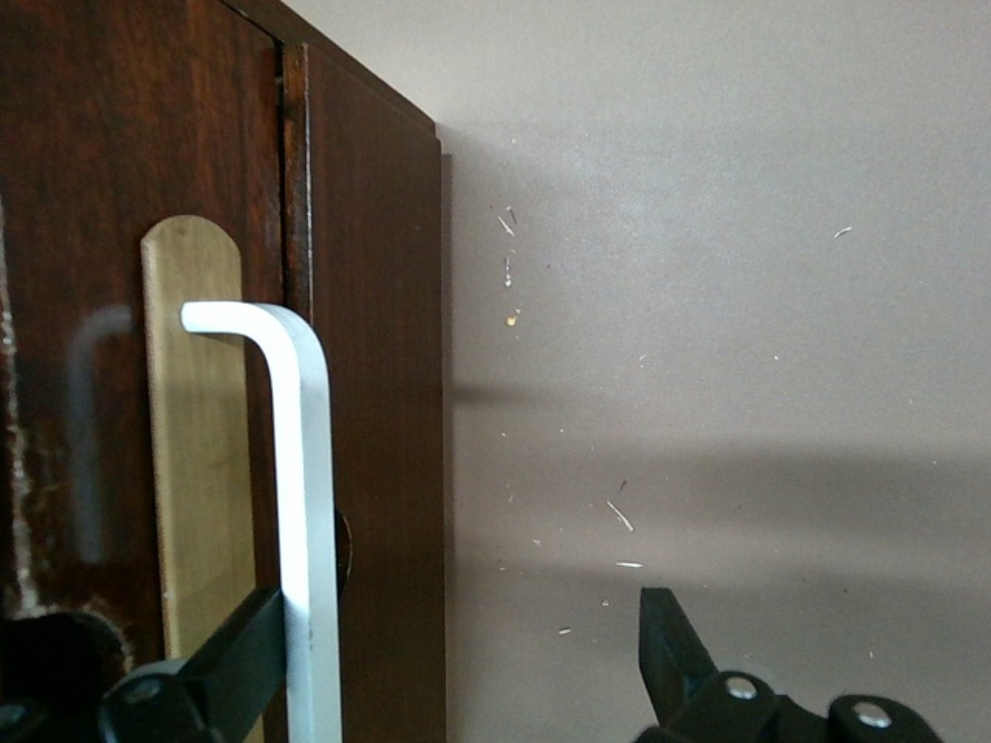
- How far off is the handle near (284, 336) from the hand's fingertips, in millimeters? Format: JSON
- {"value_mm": 86}
